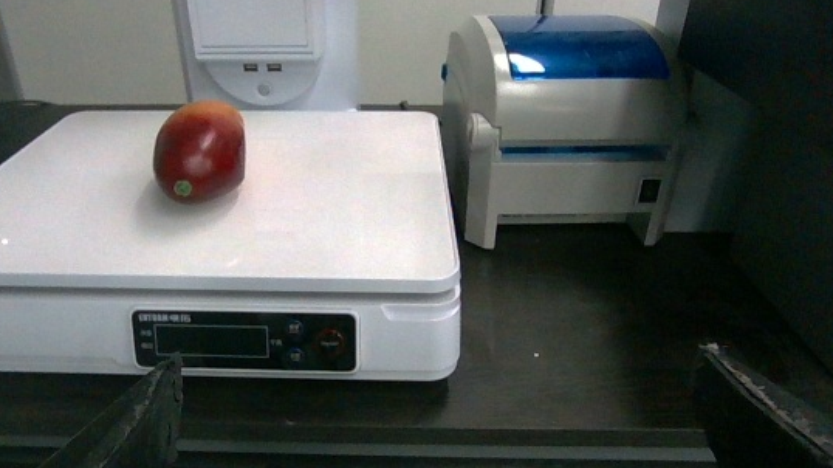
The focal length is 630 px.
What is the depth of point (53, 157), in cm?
50.8
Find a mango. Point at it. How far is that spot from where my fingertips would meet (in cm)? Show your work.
Where the fingertips would meet: at (426, 378), depth ≈ 10.1 cm
Mango: at (198, 149), depth ≈ 40.1 cm
Forward = object depth − fingertip depth = 40.1 − 10.1 = 30.0 cm
Right of the fingertips ≈ -11.9 cm
Down from the fingertips ≈ -7.9 cm
Distance = √(forward² + right² + down²) = √(30.0² + (-11.9)² + (-7.9)²) = 33.2 cm
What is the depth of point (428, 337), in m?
0.37
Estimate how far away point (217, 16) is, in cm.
59.3
